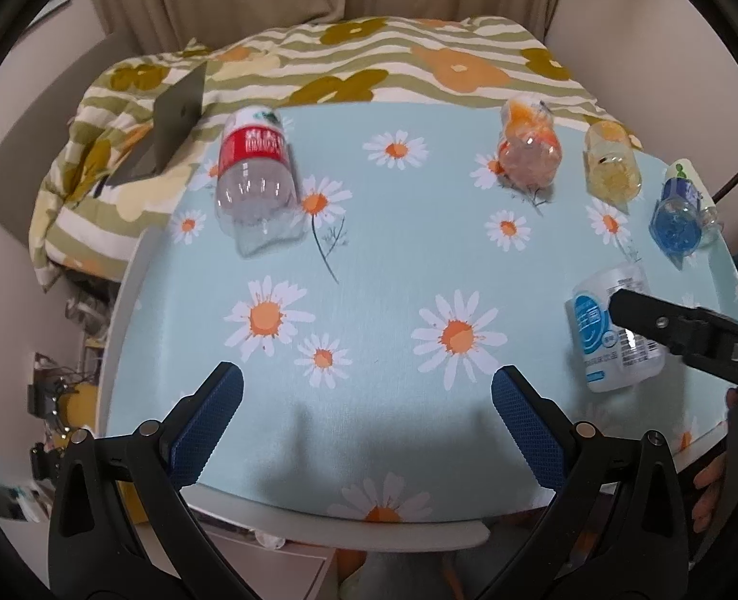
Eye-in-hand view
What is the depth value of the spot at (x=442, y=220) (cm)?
21.9 centimetres
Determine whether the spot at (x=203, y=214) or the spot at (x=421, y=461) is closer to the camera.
The spot at (x=421, y=461)
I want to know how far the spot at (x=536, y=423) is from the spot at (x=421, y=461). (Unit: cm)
10.2 centimetres
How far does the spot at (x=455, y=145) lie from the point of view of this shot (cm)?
24.9 centimetres
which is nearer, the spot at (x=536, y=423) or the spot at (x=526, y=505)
The spot at (x=536, y=423)
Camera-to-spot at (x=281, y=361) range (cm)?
18.5 centimetres
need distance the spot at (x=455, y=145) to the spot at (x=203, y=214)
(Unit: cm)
24.9 centimetres
